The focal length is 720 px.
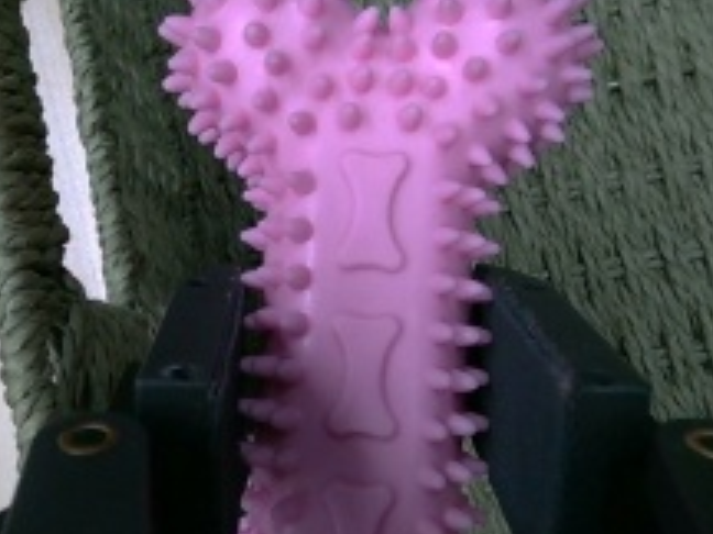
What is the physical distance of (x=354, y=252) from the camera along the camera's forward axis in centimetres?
8.0

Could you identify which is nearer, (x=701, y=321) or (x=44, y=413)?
(x=44, y=413)

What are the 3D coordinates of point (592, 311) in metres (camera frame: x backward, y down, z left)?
(-0.206, 0.012, -0.065)

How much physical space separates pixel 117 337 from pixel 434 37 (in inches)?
2.39

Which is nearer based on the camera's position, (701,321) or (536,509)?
(536,509)

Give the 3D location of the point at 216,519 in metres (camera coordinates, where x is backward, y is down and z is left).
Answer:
(-0.071, 0.025, 0.014)

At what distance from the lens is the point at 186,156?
0.695 ft

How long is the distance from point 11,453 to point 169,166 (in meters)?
0.106

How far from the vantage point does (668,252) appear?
0.207m

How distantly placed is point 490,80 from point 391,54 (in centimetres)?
1.2

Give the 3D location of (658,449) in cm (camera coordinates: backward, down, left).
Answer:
(-6.8, 1.7, -2.7)

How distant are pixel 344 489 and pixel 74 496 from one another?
0.031m

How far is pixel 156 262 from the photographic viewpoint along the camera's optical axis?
16.2 centimetres

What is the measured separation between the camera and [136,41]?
197 millimetres

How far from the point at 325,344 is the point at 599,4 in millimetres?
173

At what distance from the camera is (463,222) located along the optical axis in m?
0.083

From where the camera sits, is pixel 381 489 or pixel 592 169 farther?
pixel 592 169

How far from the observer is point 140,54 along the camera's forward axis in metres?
0.196

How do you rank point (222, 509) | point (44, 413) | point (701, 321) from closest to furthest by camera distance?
point (222, 509), point (44, 413), point (701, 321)

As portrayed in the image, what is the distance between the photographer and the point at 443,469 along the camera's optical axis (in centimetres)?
7.8

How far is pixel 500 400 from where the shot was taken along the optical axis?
0.086 meters

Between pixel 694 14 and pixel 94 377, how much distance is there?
196mm

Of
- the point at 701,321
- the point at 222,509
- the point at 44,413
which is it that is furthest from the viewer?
the point at 701,321
